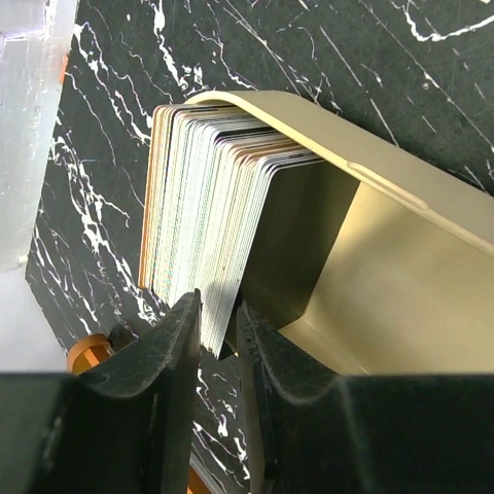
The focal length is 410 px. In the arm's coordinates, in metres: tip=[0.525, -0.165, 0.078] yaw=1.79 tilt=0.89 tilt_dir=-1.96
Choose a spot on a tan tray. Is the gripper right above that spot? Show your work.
Tan tray: at (410, 272)
Where the gripper would land: (218, 300)
Error right in the picture ≈ 0.046 m
Error up in the picture ≈ 0.008 m
Picture right, in the arm's axes = (cos(yaw), sin(yaw)) = (cos(1.79), sin(1.79)) = (-0.217, 0.976)
Picture up, in the arm's axes = (-sin(yaw), cos(yaw)) = (-0.976, -0.217)
Move = error right * picture right + error up * picture up = 0.046 * (-0.217, 0.976) + 0.008 * (-0.976, -0.217) = (-0.018, 0.043) m
Target = tip + move = (0.525, -0.165) + (-0.018, 0.043) = (0.507, -0.122) m
Length of the move = sqrt((-0.018)^2 + 0.043^2) = 0.047 m
Lined up (within 0.02 m)? 0.047 >= 0.02, so no
